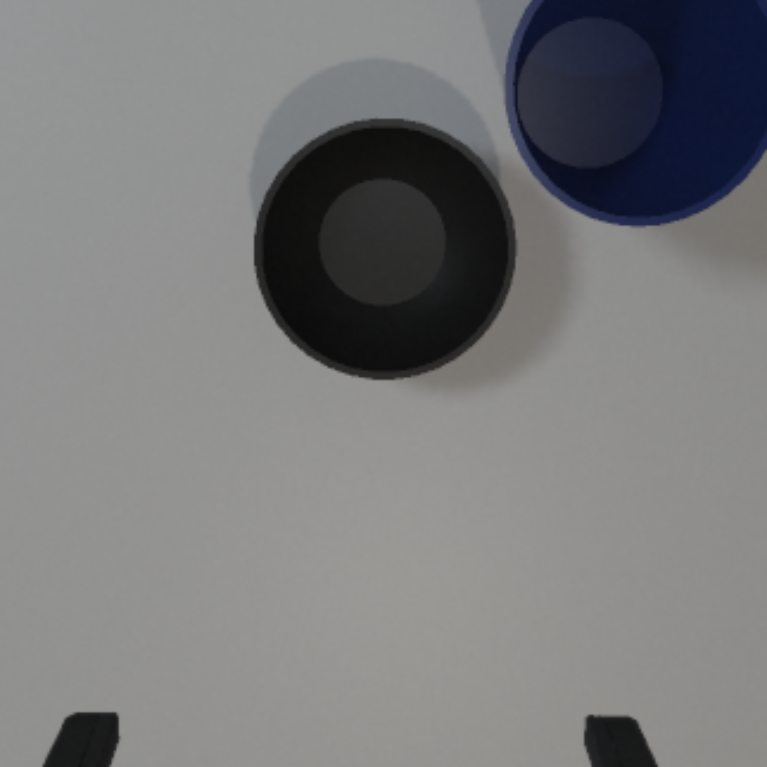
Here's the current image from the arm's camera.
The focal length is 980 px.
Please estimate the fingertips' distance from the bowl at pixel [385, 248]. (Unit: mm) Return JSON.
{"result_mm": 287}
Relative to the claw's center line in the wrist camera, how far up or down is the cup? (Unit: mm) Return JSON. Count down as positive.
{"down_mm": -63}
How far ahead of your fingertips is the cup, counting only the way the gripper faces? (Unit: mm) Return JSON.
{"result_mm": 294}
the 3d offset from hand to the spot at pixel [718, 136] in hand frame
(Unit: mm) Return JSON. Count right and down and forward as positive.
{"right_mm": 127, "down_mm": -46, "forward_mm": 244}
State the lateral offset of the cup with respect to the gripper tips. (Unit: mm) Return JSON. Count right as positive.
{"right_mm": 114}
